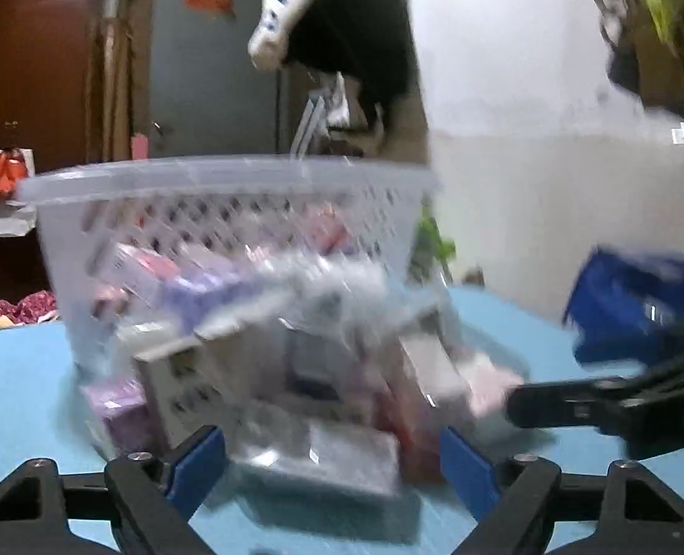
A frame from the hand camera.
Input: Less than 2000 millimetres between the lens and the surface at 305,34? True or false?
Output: true
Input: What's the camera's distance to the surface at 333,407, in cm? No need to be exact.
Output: Close to 19 centimetres.
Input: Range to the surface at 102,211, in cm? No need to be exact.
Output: Roughly 23 centimetres from the viewpoint.
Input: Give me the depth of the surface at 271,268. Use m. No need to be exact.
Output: Roughly 0.28 metres.
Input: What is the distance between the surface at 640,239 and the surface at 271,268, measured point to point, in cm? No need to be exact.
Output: It's about 70 centimetres.
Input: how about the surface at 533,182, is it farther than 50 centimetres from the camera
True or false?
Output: true
